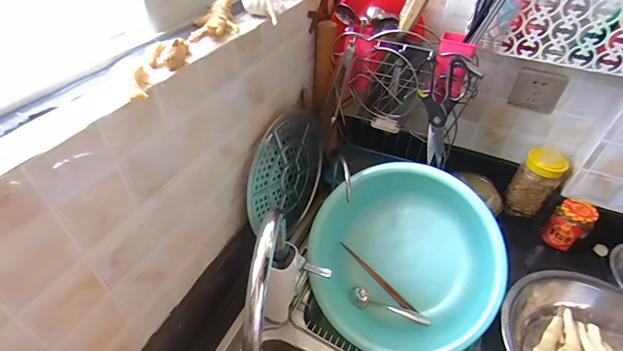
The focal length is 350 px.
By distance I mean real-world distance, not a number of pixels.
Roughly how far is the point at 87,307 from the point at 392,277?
63.9 centimetres

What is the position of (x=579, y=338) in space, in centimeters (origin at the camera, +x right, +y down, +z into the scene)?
(49.0, 29.7, 64.2)

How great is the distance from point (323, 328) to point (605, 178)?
2.187 ft

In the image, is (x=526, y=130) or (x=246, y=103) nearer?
(x=246, y=103)

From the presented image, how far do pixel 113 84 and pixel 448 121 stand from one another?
0.75m

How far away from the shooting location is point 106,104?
348 mm

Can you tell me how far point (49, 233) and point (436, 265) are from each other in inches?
28.93

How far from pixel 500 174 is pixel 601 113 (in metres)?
0.24

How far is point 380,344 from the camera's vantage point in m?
0.68

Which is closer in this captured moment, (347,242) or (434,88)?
(434,88)

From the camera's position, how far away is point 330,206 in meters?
0.83

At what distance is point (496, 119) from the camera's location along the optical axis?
836 mm

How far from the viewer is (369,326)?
28.38 inches

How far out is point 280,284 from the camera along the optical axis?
25.85 inches

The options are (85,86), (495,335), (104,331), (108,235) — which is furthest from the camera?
(495,335)

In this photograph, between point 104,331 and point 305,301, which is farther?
point 305,301

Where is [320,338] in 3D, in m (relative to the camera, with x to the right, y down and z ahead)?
(0.017, 0.314, 0.678)

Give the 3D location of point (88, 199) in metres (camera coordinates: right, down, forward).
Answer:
(-0.227, 0.024, 0.356)

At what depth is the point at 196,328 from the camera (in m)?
0.59

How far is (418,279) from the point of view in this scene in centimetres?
82.8

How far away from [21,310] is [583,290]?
85.3cm

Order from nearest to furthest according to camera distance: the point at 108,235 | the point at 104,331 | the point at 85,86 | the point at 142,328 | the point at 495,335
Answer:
the point at 85,86
the point at 108,235
the point at 104,331
the point at 142,328
the point at 495,335

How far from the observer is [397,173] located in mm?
746
